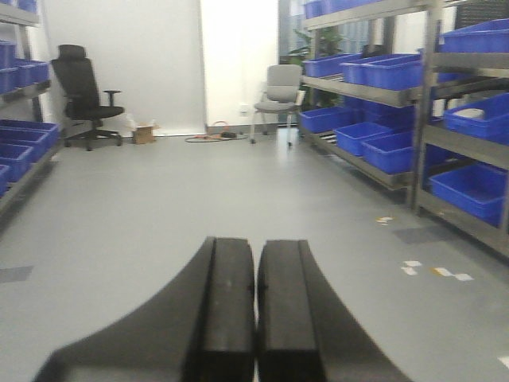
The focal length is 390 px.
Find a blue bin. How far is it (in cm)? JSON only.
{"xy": [351, 137], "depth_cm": 293.3}
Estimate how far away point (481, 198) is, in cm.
225.8
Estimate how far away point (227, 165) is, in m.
3.506
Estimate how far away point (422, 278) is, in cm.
180.2
